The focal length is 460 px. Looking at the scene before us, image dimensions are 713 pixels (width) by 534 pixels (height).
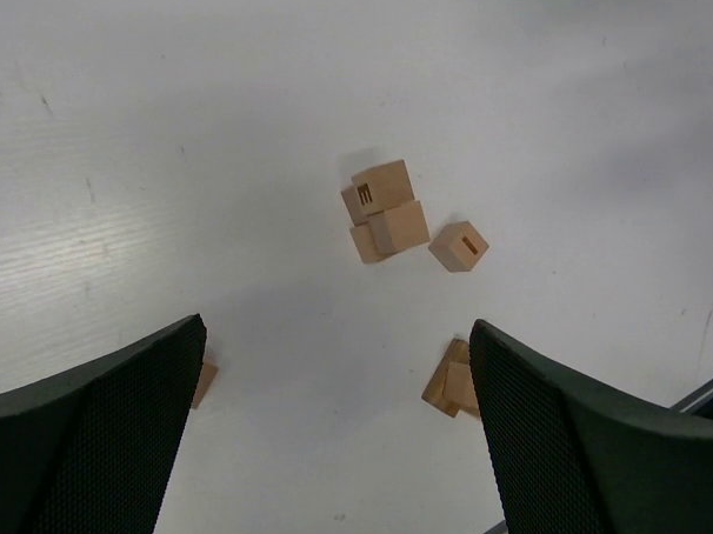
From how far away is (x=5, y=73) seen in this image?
281mm

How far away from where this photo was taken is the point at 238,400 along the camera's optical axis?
0.331m

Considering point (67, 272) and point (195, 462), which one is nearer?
point (67, 272)

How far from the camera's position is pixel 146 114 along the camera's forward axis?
12.22 inches

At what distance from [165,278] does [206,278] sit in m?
0.027

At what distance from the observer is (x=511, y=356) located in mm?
108

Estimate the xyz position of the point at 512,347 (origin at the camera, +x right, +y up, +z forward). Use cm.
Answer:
(3.9, -2.0, 11.4)

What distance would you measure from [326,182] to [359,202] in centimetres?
4.0

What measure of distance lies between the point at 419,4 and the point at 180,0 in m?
0.195

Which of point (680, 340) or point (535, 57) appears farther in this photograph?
point (680, 340)

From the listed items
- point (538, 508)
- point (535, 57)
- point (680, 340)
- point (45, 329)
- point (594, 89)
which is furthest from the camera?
point (680, 340)

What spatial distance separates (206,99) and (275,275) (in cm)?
13.5

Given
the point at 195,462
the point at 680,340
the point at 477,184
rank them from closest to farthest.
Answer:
1. the point at 195,462
2. the point at 477,184
3. the point at 680,340

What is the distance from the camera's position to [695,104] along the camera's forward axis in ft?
1.728

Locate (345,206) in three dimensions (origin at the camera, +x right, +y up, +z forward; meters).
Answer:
(-0.009, 0.048, 0.364)

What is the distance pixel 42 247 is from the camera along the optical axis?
0.940 feet

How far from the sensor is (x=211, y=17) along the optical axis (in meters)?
0.327

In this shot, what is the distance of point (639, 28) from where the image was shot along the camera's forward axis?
494 millimetres

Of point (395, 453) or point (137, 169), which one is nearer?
point (137, 169)

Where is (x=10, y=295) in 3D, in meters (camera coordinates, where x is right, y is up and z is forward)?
(-0.214, -0.018, 0.280)

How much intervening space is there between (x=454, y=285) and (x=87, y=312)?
281 millimetres

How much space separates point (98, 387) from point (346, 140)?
0.306 m

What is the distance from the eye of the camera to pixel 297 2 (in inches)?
13.85
